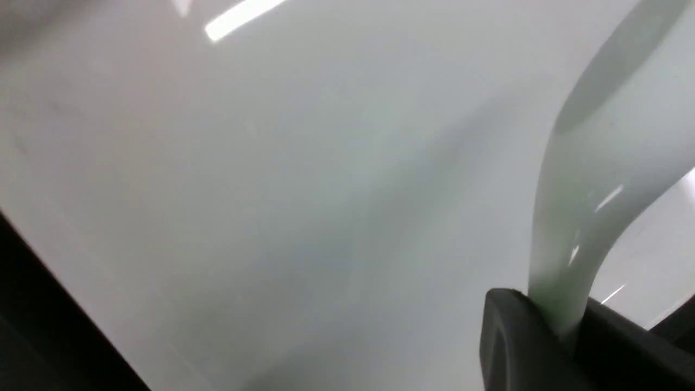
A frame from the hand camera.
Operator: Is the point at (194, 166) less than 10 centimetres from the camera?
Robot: No.
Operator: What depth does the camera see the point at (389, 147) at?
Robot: 18.7 centimetres.
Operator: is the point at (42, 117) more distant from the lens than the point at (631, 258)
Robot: No.
